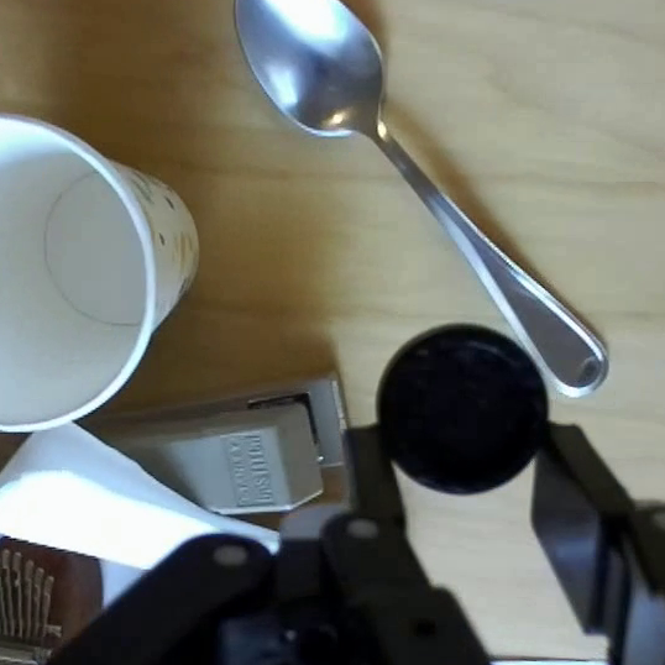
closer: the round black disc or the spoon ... round black disc
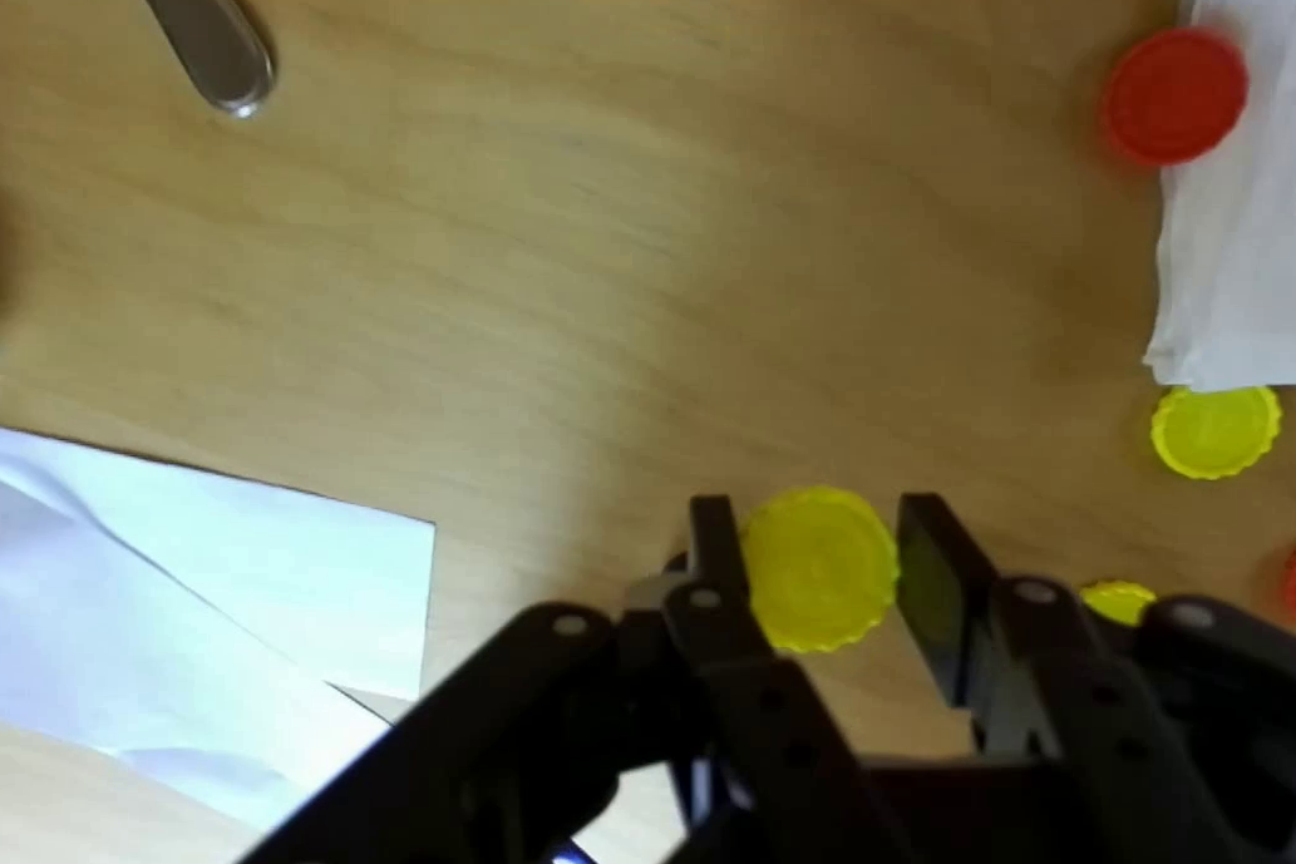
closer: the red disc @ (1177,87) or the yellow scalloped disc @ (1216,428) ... red disc
